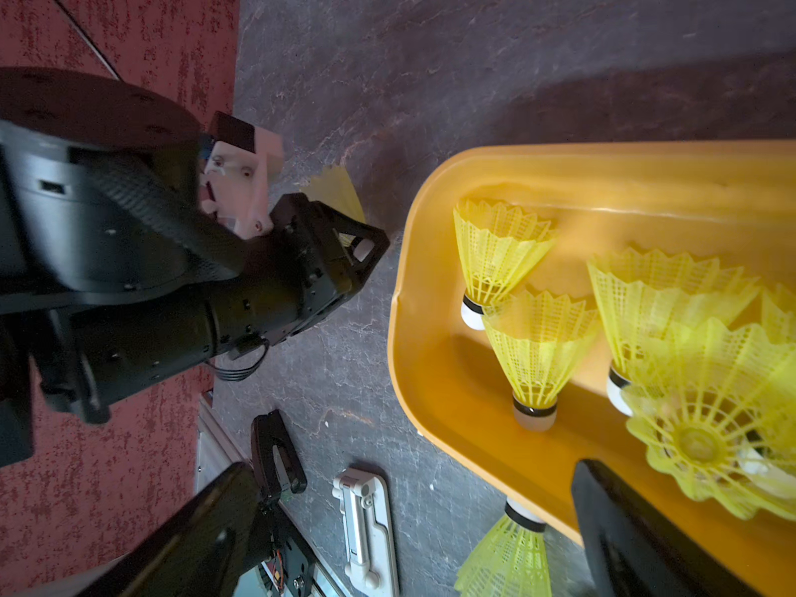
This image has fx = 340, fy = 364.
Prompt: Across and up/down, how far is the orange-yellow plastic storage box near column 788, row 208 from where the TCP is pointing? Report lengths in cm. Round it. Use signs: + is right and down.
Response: 16, -5

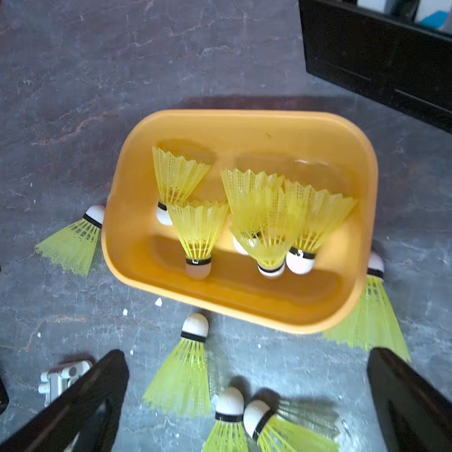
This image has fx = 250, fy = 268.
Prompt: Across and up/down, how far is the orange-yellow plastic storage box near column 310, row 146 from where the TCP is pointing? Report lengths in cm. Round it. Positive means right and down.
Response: 6, -4

